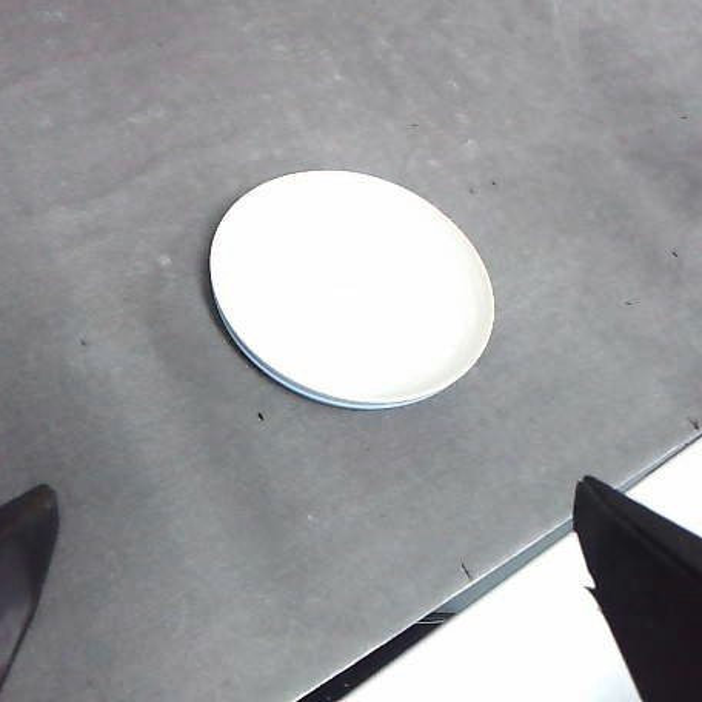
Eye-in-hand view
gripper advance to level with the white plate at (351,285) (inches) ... 15.1
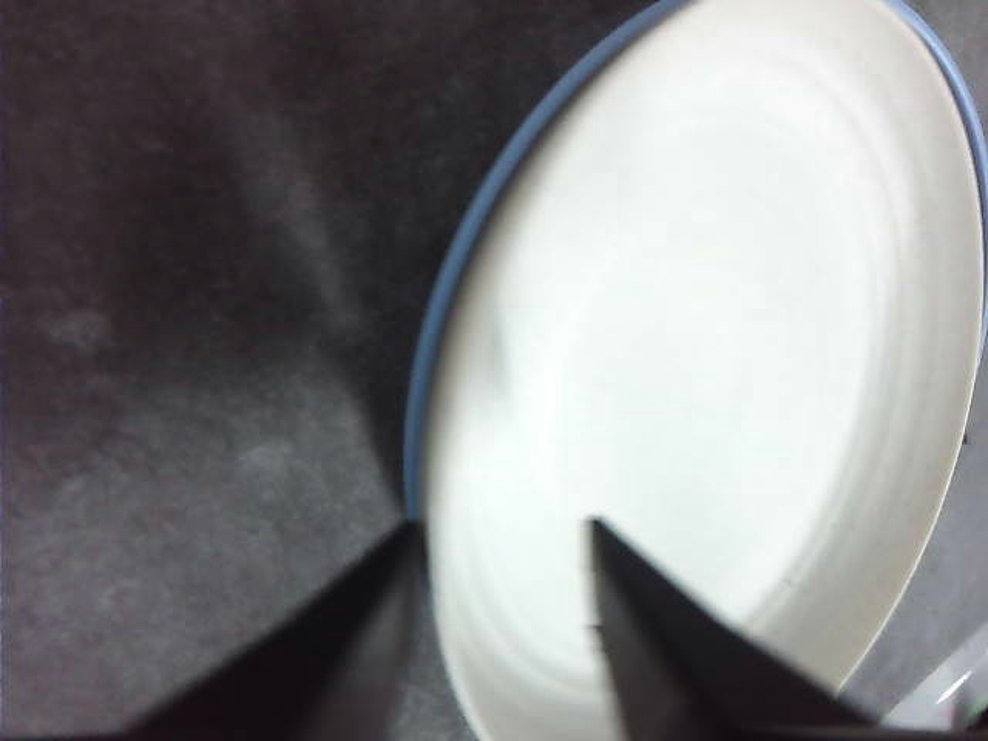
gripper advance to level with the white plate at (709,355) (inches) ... 2.7
